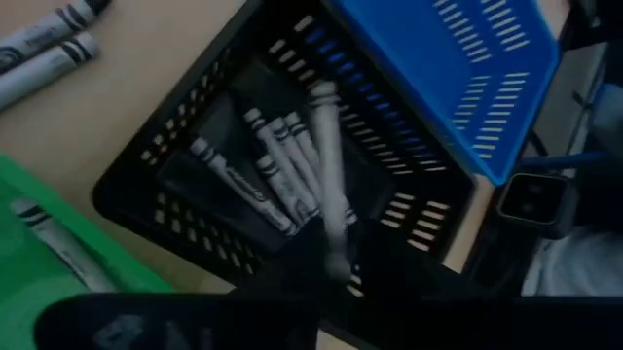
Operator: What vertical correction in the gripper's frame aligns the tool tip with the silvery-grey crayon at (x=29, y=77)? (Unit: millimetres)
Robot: Up by 51 mm
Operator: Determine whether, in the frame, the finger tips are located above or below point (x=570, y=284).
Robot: Above
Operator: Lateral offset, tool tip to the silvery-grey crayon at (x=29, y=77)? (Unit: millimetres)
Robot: Left by 118 mm
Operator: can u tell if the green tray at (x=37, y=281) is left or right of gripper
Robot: Left
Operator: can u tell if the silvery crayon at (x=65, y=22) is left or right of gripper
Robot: Left
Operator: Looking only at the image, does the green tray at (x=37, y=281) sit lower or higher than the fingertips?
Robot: Lower
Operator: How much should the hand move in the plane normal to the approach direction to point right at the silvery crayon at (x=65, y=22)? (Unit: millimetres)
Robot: Left by 109 mm and up by 71 mm
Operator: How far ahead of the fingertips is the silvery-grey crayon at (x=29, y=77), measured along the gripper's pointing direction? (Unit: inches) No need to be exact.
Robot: 1 in
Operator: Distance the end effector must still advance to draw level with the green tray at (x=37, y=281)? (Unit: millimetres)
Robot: 10 mm
